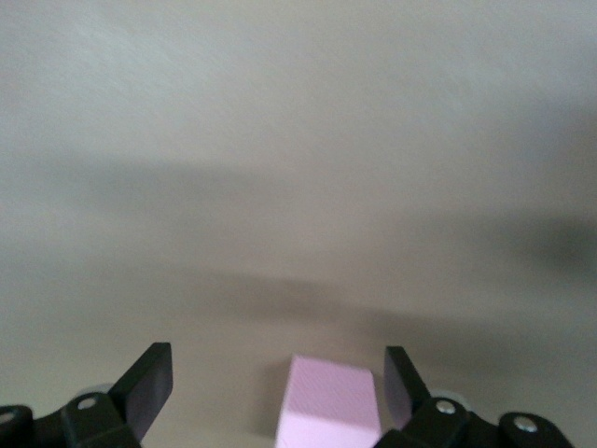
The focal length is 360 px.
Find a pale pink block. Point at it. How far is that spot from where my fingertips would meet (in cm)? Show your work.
Where the fingertips would meet: pixel (278, 364), depth ≈ 16.4 cm
Pale pink block: pixel (328, 412), depth ≈ 22.2 cm
Ahead = object depth - fingertip depth = 22.2 - 16.4 = 5.8 cm
Right of the fingertips ≈ 2.7 cm
Down from the fingertips ≈ 5.1 cm
Straight-line distance = sqrt(ahead^2 + right^2 + down^2) = sqrt(5.8^2 + 2.7^2 + 5.1^2) = 8.2 cm
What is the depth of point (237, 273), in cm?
26.2
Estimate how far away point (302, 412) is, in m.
0.219
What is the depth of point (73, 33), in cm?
23.3
